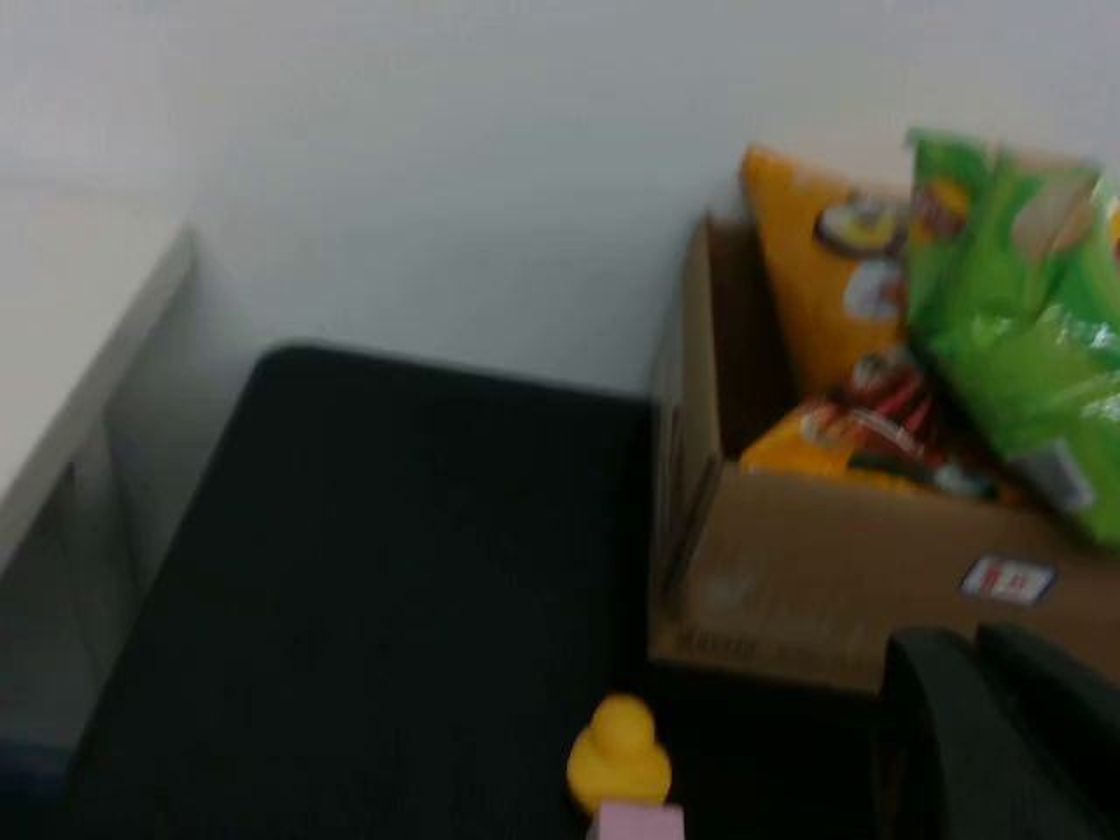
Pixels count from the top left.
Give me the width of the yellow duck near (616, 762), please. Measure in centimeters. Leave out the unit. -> 4.1
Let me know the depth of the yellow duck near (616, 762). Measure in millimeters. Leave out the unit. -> 469
